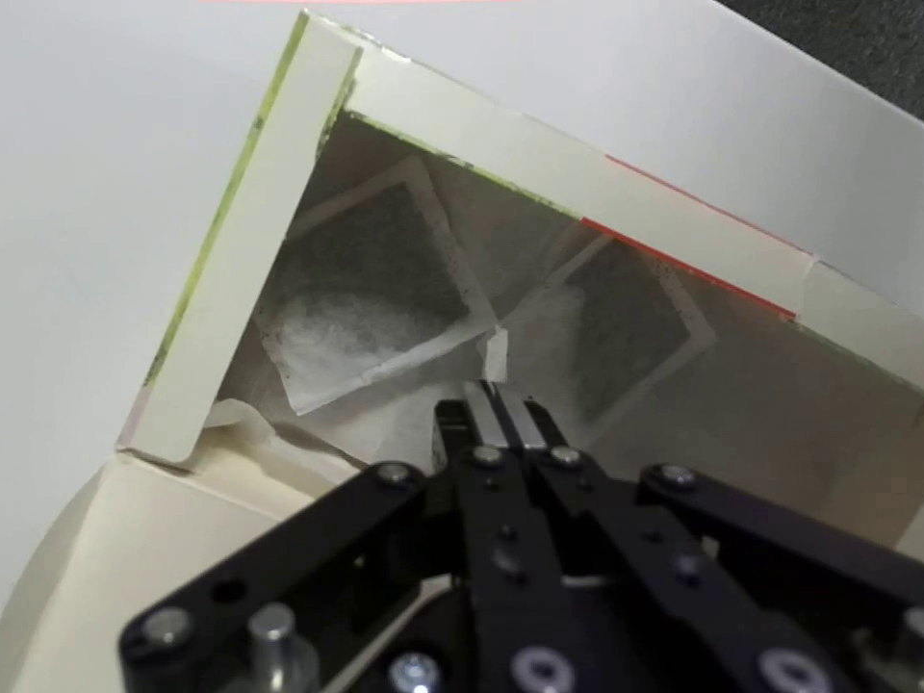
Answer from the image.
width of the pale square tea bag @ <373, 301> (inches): 3
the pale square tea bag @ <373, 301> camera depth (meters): 0.25
